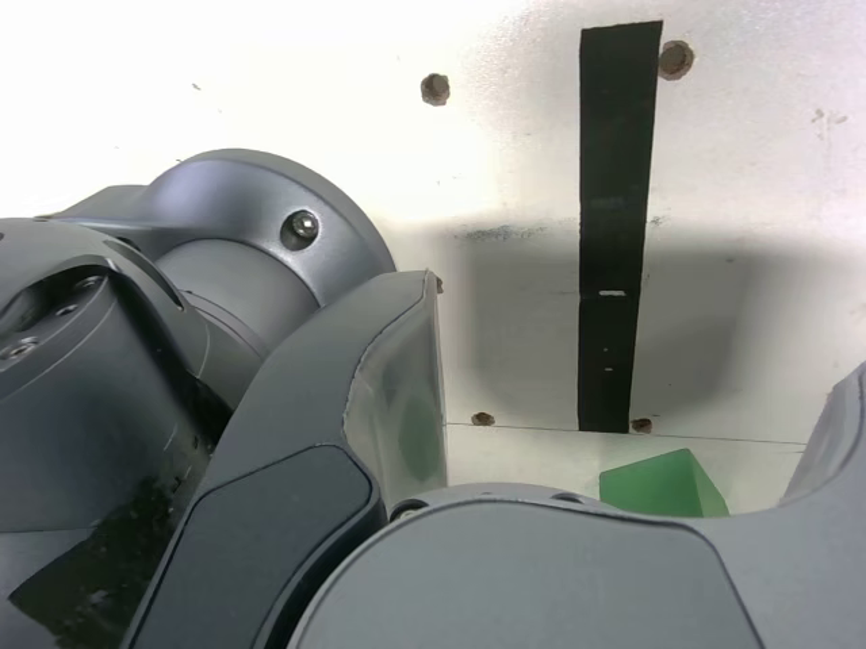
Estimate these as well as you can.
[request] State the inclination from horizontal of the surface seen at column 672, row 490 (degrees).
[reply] 66°
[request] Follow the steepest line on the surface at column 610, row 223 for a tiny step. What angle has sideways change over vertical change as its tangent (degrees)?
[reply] 90°
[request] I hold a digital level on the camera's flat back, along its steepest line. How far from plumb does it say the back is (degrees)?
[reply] 52°
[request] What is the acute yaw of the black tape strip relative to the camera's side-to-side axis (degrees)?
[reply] 81°
